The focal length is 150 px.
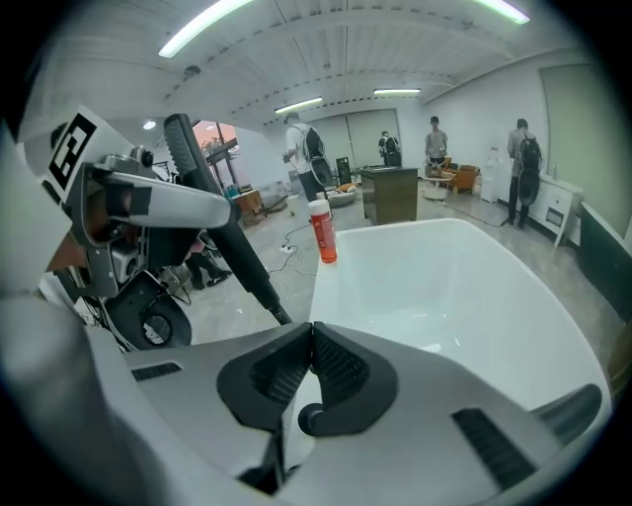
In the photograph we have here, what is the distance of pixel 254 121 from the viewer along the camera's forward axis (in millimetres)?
3575

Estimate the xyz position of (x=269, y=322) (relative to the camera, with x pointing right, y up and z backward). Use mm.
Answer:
(-360, -546, -1045)

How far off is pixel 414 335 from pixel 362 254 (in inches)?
20.83

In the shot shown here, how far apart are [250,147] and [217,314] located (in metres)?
5.982

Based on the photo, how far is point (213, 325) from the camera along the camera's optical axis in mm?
1075

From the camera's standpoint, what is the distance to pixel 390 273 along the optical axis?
2.422 ft

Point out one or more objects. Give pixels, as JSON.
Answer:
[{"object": "handle", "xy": [237, 253]}]

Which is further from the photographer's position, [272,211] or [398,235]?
[272,211]

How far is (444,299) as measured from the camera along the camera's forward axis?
0.658 m

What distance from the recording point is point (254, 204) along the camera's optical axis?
3330 mm

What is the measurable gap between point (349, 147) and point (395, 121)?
1904 mm

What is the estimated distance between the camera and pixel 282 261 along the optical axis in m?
1.748

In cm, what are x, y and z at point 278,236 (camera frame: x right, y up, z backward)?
(-62.4, 24.2, -243.6)

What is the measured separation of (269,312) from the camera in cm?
112.7

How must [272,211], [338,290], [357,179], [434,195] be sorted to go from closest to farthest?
[338,290] < [434,195] < [272,211] < [357,179]

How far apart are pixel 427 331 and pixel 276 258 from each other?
5.451ft

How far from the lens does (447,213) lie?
1891 millimetres

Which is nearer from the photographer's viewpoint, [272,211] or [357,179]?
[272,211]
